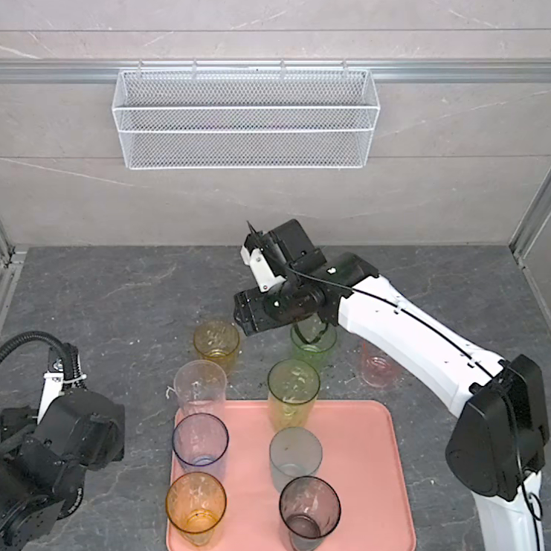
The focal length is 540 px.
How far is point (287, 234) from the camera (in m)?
0.700
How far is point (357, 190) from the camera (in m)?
1.163
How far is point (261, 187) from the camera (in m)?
1.152
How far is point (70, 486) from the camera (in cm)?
52.1
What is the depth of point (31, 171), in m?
1.112
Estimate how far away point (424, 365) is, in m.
0.570
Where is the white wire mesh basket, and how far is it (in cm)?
(166, 127), 90.4 cm
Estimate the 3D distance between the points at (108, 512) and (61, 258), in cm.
59.2
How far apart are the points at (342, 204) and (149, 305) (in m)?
0.470
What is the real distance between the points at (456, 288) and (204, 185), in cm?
58.6
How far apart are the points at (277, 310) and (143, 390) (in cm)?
36.0
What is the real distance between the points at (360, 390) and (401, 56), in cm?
59.7
